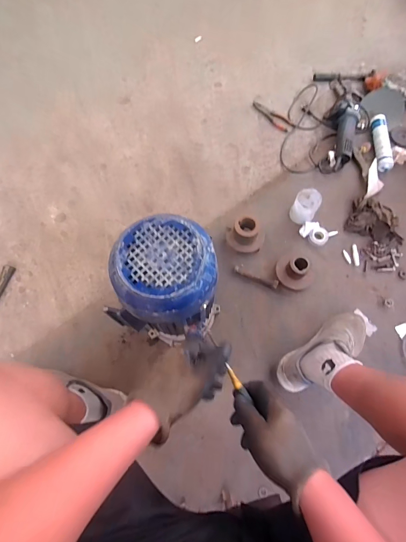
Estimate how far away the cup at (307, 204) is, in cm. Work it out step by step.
Opposite edges: (314, 188), (296, 224)
Real span across the view ≈ 13.4 cm
Span in pixels = √((314 − 296)² + (224 − 188)²) = 40 px
Focal length ≈ 310 px
Distance from the camera = focal length × real span ÷ span in pixels = 310 × 13.4 ÷ 40 = 103.8 cm
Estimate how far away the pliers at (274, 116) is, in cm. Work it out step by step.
Opposite edges: (252, 104), (294, 128)
Real span across the view ≈ 19.8 cm
Span in pixels = √((294 − 252)² + (128 − 104)²) = 48 px
Distance from the camera = focal length × real span ÷ span in pixels = 310 × 19.8 ÷ 48 = 127.9 cm
